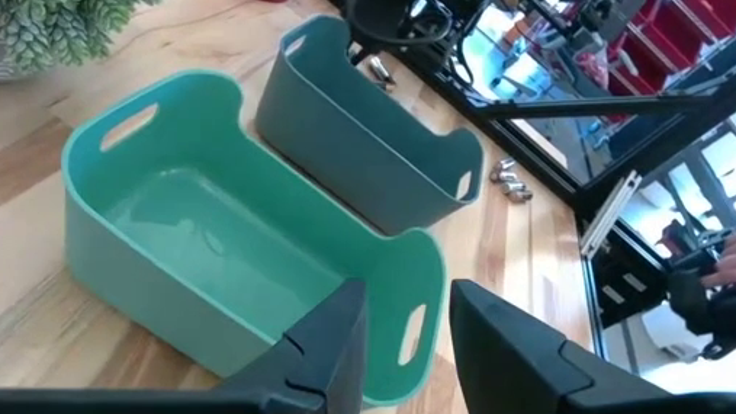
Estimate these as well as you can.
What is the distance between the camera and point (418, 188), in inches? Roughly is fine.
Maybe 15 in.
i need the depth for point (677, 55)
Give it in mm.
Around 3939 mm.
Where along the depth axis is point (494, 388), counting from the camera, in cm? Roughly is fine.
It's about 8 cm away.
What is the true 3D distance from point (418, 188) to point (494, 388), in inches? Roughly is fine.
They're about 12 in apart.
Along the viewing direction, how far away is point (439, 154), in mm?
It's roughly 494 mm from the lens.
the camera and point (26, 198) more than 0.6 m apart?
nope
